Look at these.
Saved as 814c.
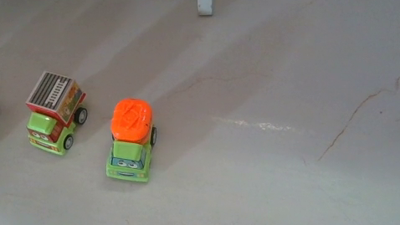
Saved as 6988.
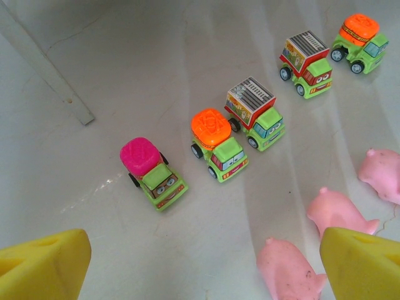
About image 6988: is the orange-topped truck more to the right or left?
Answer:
right
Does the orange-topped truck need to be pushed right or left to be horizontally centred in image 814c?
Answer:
right
